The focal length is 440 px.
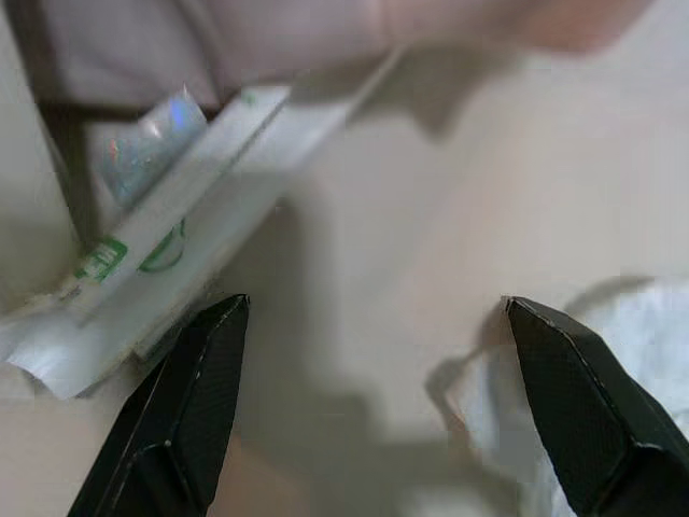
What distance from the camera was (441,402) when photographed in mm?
110

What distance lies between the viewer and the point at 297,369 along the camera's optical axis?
0.355 ft

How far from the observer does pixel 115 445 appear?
6.5 cm

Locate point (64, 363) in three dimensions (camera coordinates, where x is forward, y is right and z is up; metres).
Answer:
(0.081, -0.053, -0.021)

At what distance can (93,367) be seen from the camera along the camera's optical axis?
0.277ft

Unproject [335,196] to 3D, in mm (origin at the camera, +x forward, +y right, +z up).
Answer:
(115, -3, 15)

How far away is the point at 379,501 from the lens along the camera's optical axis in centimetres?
10.5

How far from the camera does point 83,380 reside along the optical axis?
0.273 feet

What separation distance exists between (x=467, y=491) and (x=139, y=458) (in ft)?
0.256

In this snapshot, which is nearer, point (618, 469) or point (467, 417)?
point (618, 469)

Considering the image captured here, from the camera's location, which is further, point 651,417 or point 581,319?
point 581,319

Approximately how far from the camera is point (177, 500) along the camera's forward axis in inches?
2.73

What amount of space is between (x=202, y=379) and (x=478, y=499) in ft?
0.242

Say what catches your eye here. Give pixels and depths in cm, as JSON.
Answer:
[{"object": "wrapper", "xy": [163, 225], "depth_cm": 9.6}, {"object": "crumpled tissue", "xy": [650, 343], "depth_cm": 10.7}]

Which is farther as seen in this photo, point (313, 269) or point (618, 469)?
point (313, 269)

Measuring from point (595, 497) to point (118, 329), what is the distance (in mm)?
94

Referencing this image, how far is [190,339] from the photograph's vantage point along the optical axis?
0.081 m

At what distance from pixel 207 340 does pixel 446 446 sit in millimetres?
65
